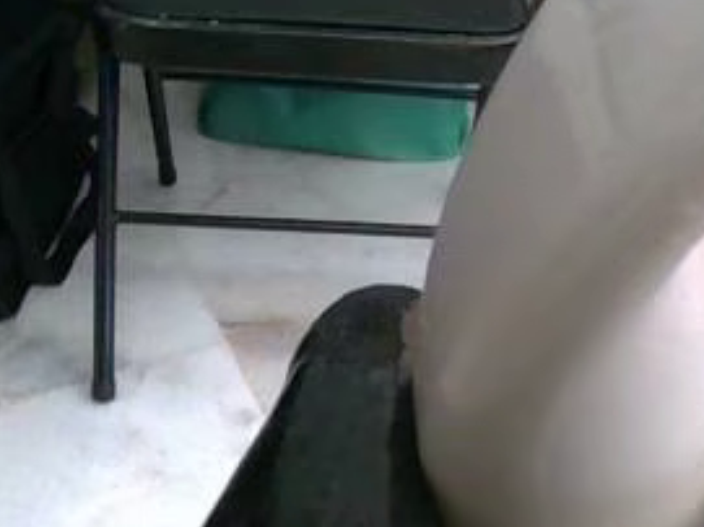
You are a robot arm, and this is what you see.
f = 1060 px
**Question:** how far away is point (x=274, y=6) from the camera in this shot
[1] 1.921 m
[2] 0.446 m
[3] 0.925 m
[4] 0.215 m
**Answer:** [3]

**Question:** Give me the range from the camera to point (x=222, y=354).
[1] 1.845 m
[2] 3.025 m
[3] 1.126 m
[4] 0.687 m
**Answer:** [3]

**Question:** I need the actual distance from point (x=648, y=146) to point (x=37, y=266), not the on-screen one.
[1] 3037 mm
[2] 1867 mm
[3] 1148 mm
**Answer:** [3]

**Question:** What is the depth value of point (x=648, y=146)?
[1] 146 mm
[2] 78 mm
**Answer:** [2]

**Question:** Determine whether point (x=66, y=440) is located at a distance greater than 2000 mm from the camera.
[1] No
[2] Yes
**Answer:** [1]

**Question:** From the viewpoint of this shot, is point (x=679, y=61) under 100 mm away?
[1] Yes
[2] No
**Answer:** [1]

